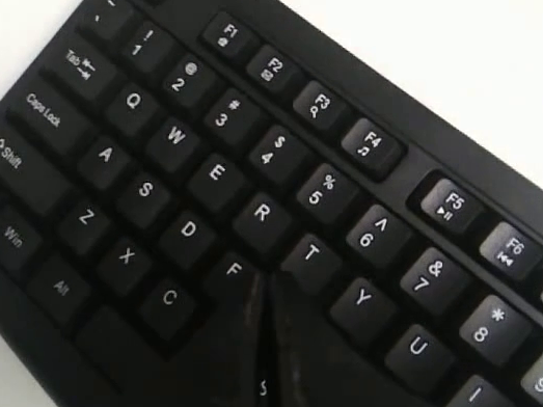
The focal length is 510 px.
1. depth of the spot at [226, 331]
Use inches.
3.4 in
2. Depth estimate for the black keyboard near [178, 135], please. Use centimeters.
16.2 cm
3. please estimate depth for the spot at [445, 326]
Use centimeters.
14.2 cm
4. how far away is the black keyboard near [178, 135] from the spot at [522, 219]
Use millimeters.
104 mm
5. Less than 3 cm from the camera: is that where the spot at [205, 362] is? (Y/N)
N
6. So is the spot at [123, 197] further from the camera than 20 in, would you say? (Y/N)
N
